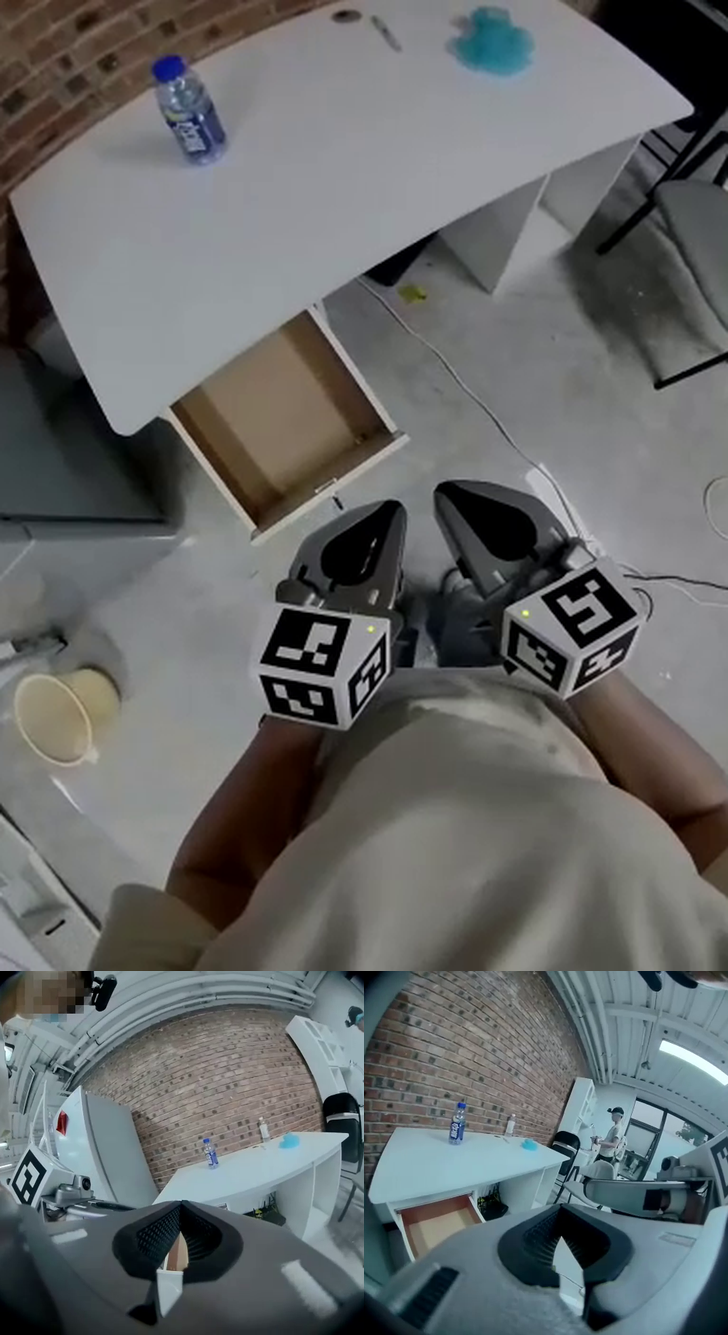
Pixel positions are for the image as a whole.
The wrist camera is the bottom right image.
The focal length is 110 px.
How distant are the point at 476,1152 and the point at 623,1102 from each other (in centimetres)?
305.3

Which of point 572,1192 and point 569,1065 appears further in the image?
point 569,1065

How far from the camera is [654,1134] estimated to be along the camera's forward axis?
2.008 metres

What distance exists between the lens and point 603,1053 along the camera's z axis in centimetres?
139.4

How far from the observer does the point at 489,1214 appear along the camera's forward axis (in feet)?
2.939

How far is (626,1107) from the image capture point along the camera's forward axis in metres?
2.140

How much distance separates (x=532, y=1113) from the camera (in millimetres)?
1220

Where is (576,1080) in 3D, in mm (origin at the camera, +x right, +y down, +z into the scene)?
(473, -1199, 1551)

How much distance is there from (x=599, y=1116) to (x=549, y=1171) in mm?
2185

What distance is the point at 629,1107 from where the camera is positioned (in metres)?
2.116

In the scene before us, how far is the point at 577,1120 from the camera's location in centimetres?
160.7

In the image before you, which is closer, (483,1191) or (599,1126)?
(483,1191)

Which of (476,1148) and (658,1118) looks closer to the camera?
(476,1148)

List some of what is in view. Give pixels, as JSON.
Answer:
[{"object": "desk", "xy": [451, 1162]}, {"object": "drawer", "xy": [437, 1218]}]

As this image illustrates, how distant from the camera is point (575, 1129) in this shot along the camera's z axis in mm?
1703

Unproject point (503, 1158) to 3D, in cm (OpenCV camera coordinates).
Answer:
(-21.6, 3.2, 55.1)

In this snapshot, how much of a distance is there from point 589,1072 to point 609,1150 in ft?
5.774

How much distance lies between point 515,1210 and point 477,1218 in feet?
2.315
